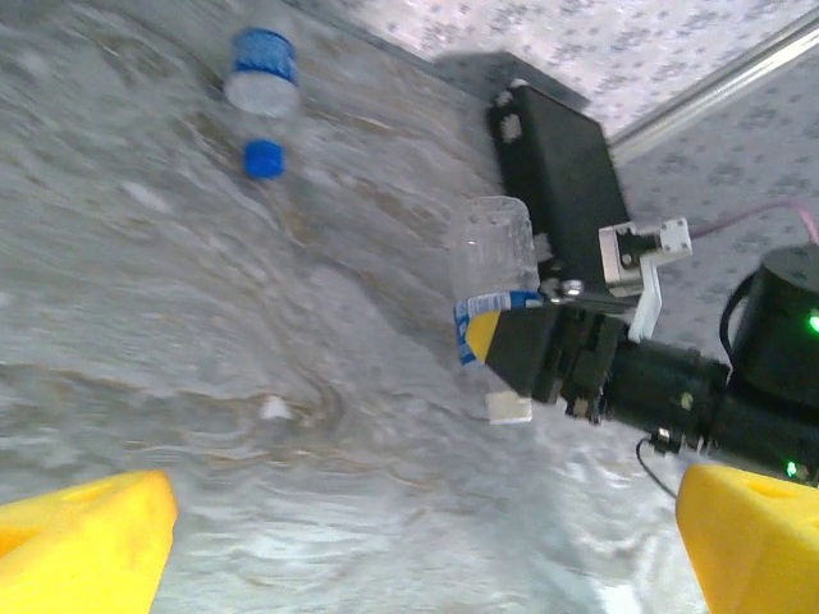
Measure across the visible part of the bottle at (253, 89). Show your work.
True size ≈ 5.8 cm
Edge pixels: (224, 91), (296, 87)
Size in pixels = √((296 - 224)² + (91 - 87)²) = 72 px
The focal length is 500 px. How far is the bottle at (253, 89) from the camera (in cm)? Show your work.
Depth = focal length × true size / size in pixels = 500 × 5.8 / 72 = 40.3 cm
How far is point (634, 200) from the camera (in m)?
0.88
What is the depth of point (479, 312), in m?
0.33
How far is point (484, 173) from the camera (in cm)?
63.9
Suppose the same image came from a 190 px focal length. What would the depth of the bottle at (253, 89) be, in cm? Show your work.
Depth = focal length × true size / size in pixels = 190 × 5.8 / 72 = 15.3 cm
